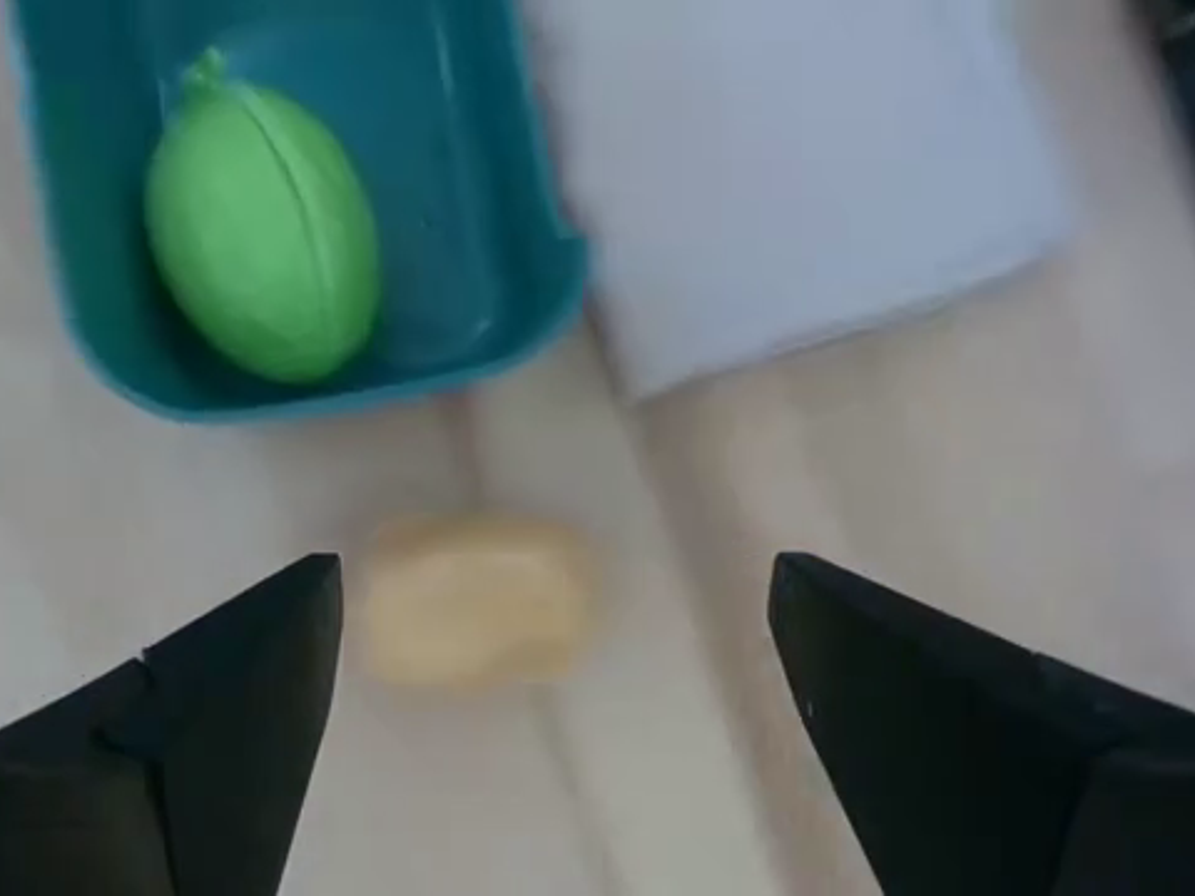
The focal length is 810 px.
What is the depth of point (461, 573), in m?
0.187
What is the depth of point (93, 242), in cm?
16.7
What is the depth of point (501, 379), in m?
0.224
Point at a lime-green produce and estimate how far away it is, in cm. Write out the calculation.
Pixel: (260, 212)
Edge pixels: (153, 162), (376, 303)
Size in the image = √((376 − 153)² + (303 − 162)²) = 264 px
Real size ≈ 5.7 cm
Distance = focal length × real size ÷ size in the image = 810 × 5.7 ÷ 264 = 17.5 cm
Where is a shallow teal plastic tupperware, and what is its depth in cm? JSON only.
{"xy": [402, 70], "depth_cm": 22.3}
